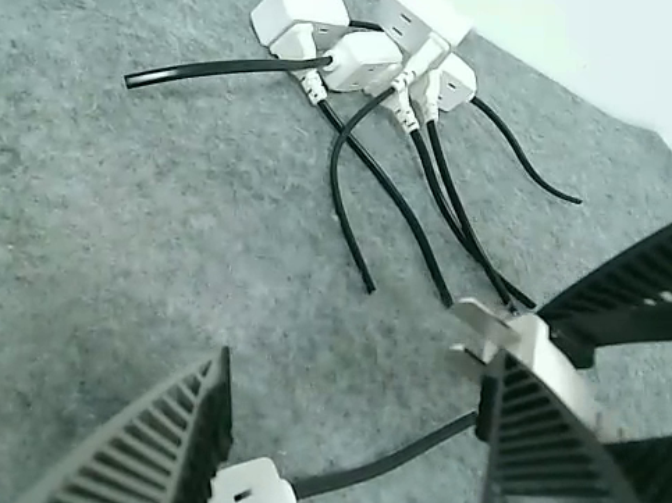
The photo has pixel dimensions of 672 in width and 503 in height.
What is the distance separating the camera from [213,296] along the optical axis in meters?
0.231

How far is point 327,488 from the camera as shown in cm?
22.2

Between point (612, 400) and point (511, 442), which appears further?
point (612, 400)

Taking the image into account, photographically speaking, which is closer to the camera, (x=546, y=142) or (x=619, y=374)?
(x=619, y=374)

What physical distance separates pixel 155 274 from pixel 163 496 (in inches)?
5.72

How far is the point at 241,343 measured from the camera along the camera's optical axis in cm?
22.9

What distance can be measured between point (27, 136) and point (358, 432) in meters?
0.164

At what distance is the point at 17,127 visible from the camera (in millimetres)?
215

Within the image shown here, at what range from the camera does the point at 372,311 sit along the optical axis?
0.285 meters

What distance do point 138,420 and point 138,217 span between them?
5.67 inches

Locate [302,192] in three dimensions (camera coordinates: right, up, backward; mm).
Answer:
(-16, 28, -296)

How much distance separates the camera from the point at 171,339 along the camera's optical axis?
21.1cm

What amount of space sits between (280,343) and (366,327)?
2.00 inches

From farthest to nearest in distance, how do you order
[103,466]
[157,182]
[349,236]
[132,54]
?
[349,236]
[132,54]
[157,182]
[103,466]

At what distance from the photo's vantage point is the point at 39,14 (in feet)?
0.811

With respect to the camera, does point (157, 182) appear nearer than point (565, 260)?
Yes

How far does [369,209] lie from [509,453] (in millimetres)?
232

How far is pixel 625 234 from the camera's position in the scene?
0.536 metres

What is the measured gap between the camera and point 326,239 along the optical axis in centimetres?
29.0

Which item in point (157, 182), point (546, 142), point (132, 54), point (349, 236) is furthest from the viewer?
point (546, 142)

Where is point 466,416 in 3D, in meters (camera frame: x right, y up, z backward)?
(0.060, -0.075, -0.290)

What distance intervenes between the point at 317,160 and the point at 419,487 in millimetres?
160

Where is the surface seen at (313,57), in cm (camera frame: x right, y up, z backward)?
(-1.2, 10.2, -33.0)
